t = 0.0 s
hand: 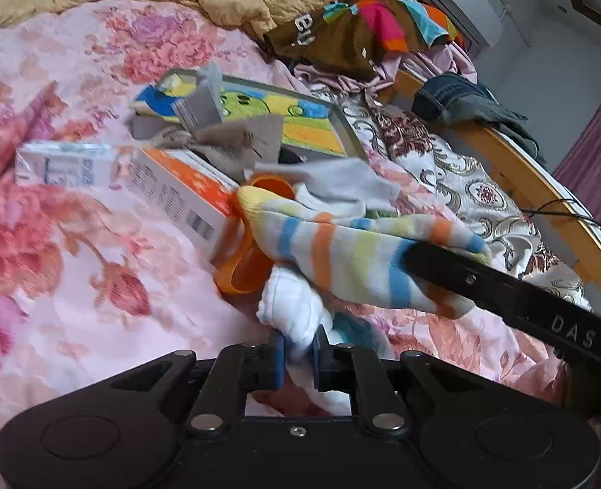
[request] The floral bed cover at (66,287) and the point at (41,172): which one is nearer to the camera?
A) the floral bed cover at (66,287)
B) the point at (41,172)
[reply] A
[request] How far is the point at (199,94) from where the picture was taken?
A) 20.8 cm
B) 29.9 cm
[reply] B
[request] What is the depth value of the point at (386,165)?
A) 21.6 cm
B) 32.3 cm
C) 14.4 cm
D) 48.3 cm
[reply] D
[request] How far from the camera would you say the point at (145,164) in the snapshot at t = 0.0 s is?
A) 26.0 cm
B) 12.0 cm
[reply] A
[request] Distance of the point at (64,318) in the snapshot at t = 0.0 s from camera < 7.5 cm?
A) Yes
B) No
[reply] B
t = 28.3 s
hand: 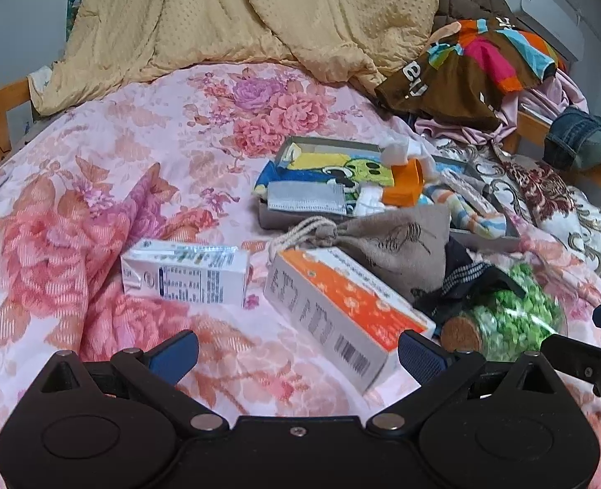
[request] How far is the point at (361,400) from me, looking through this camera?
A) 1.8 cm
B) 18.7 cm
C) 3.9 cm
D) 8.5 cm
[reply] B
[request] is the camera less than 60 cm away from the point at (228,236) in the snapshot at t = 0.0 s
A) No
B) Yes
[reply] B
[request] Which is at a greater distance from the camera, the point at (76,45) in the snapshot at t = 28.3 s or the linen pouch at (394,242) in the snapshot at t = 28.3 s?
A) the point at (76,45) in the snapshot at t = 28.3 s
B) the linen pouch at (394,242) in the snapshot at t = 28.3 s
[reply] A
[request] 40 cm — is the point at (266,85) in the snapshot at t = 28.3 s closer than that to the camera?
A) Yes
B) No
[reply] B
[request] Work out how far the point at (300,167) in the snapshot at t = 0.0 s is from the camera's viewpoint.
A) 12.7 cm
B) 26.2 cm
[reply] B
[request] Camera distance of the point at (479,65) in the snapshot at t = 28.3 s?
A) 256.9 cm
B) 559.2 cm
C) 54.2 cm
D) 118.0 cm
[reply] C
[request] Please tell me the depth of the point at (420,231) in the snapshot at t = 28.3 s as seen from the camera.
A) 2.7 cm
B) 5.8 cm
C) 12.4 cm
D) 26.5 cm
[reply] D
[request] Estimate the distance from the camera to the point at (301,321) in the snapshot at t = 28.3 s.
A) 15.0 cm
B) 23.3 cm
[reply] B
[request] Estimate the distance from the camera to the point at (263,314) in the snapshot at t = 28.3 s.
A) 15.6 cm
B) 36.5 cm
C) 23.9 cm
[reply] C
